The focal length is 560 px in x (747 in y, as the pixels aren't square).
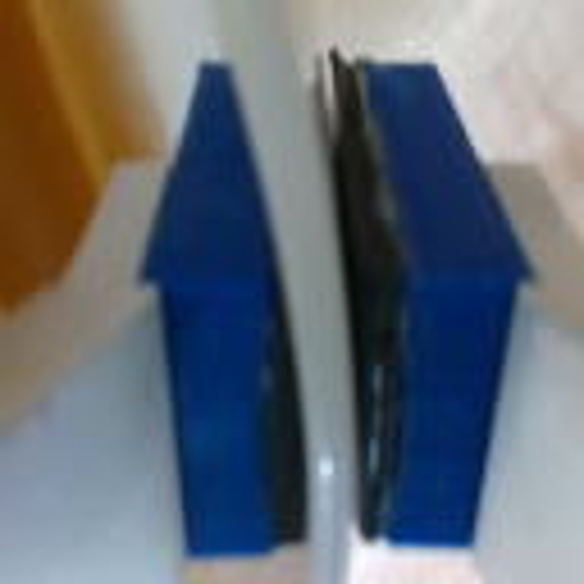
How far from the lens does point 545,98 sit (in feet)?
0.467

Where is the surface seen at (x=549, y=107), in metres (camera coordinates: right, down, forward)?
(0.065, -0.035, 0.143)

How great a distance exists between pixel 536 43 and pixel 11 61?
0.124 meters

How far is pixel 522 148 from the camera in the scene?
14.8 centimetres

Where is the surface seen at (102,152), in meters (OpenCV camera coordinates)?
(-0.049, -0.027, 0.146)

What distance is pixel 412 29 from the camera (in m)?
0.136

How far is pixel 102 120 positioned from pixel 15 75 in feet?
0.067

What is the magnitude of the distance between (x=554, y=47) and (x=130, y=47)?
0.102m

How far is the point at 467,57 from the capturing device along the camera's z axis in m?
0.138

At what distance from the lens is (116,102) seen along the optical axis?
5.55 inches

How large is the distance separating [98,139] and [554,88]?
0.377 feet

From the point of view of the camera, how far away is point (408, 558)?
0.206 metres

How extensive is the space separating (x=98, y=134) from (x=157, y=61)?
2.2cm

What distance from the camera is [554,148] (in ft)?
0.484

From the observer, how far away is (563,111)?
0.471 feet

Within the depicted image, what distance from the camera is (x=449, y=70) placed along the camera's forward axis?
14.0 centimetres

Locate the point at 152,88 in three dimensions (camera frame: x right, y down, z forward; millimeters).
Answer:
(-34, -37, 139)

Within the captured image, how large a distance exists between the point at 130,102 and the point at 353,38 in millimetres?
56
